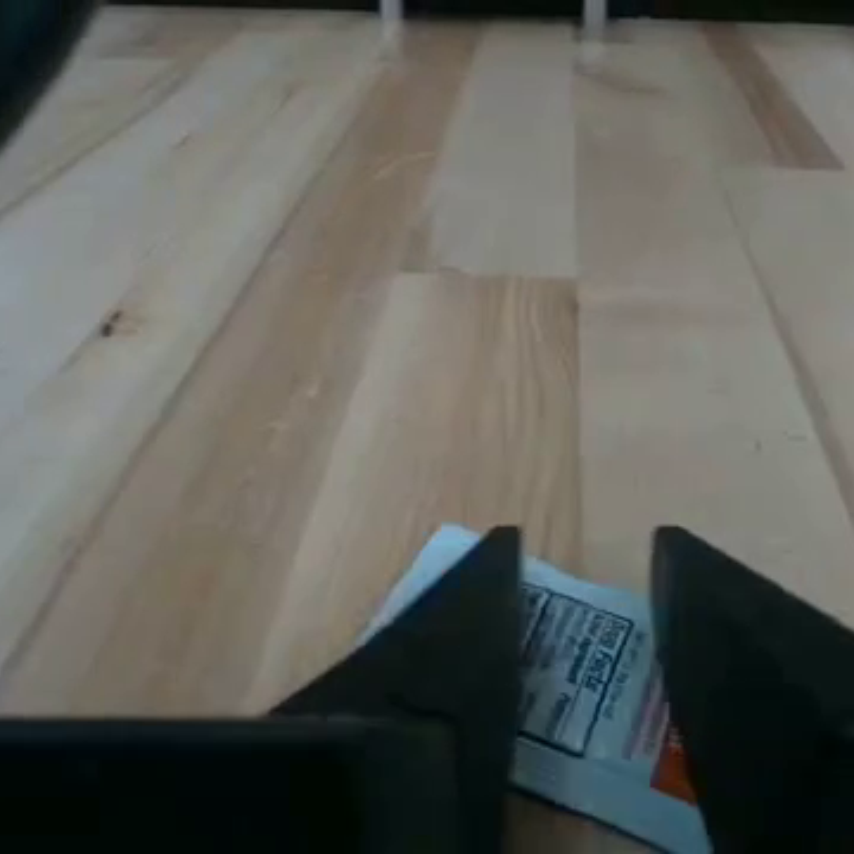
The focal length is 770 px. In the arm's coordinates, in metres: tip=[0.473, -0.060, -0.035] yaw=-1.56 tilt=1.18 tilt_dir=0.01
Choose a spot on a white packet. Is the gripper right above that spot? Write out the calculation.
White packet: at (598, 760)
Spot straight below the gripper: (590, 612)
Gap right in the picture ≈ 0.000 m
Gap up in the picture ≈ -0.023 m
Picture right, in the arm's axes = (cos(yaw), sin(yaw)) = (cos(-1.56), sin(-1.56)) = (0.011, -1.000)
Picture up, in the arm's axes = (-sin(yaw), cos(yaw)) = (1.000, 0.011)
Move = gap right × picture right + gap up × picture up = 0.000 × (0.011, -1.000) + (-0.023) × (1.000, 0.011) = (-0.023, 0.000) m
Target = tip + move = (0.473, -0.060) + (-0.023, 0.000) = (0.450, -0.060) m
Length of the move = √((-0.023)² + 0.000²) = 0.023 m
Lined up (within 0.02 m)? 0.023 ≥ 0.02, so no
